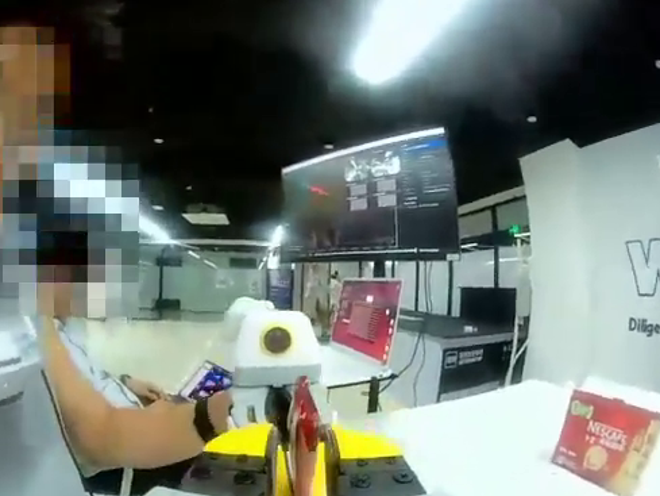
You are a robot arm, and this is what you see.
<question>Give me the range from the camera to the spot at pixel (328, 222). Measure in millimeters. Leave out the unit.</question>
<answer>889</answer>
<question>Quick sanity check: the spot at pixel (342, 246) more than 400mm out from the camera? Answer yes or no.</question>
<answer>yes</answer>
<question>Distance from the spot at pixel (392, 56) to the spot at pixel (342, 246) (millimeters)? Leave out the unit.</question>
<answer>1359</answer>
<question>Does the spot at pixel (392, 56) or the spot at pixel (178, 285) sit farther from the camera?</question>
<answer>spot at pixel (178, 285)</answer>
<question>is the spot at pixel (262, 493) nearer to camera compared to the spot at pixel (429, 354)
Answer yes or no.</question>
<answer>yes</answer>
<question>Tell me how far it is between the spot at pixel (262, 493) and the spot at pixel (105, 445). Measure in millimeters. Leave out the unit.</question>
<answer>401</answer>
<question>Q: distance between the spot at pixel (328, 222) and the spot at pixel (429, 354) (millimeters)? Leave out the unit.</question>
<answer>1835</answer>
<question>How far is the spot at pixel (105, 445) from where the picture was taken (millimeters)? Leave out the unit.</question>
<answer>230</answer>
